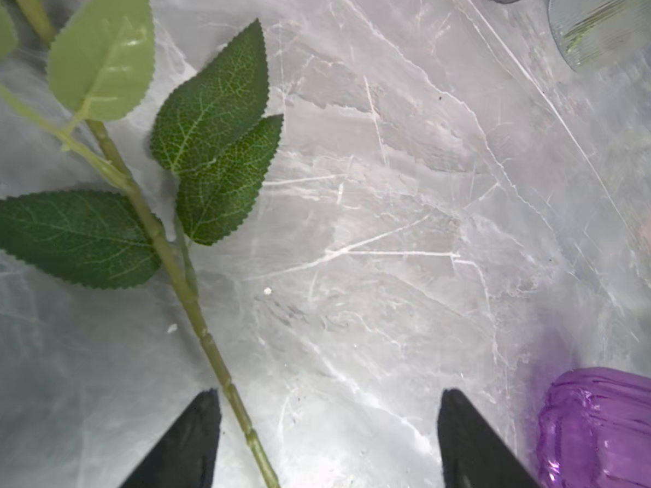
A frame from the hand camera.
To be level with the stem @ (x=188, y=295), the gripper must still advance 4 centimetres.
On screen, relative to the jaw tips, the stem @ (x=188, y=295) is higher.
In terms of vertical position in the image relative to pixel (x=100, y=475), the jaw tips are further up.
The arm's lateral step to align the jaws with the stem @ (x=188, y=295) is 5 centimetres to the left.
